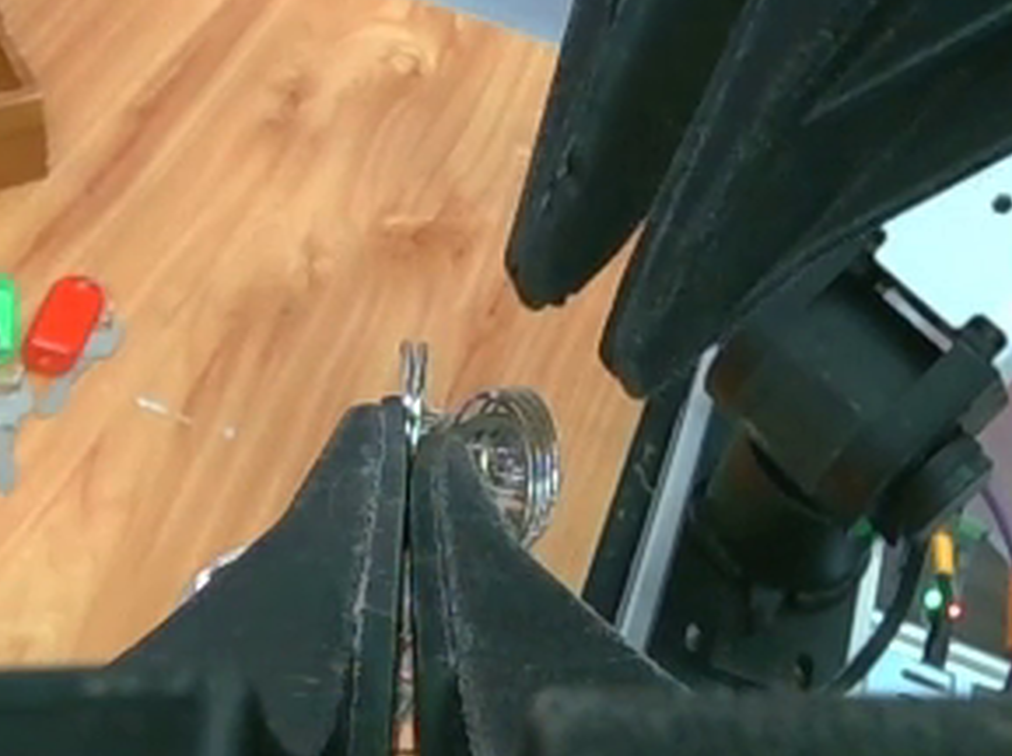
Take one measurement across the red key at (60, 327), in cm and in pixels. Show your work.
Actual size ≈ 4.2 cm
Edge pixels: (37, 371), (86, 282)
Size in pixels = √((86 − 37)² + (371 − 282)²) = 102 px
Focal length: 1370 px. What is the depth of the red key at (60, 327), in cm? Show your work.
Distance from the camera = focal length × actual size ÷ size in pixels = 1370 × 4.2 ÷ 102 = 56.4 cm
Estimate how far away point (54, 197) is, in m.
0.59
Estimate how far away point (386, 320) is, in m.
0.57
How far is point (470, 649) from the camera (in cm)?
8.4
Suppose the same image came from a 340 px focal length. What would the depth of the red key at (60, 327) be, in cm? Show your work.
Distance from the camera = focal length × actual size ÷ size in pixels = 340 × 4.2 ÷ 102 = 14.0 cm
